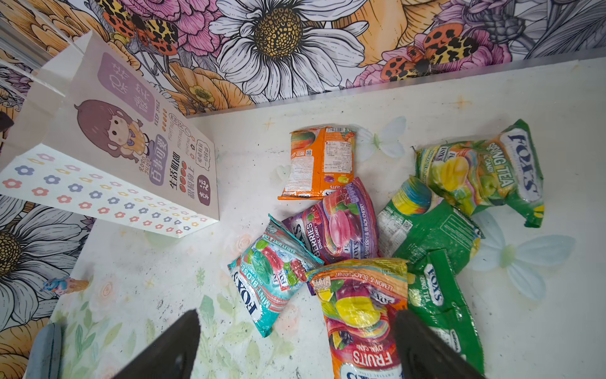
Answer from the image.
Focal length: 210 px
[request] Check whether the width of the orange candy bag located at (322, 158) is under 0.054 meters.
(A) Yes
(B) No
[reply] B
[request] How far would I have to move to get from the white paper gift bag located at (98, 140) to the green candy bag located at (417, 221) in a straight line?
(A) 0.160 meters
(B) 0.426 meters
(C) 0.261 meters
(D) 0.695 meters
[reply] B
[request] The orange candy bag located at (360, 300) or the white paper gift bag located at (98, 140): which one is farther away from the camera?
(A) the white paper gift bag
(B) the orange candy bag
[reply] A
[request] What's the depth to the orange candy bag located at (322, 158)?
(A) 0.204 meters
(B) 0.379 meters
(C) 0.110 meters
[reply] B
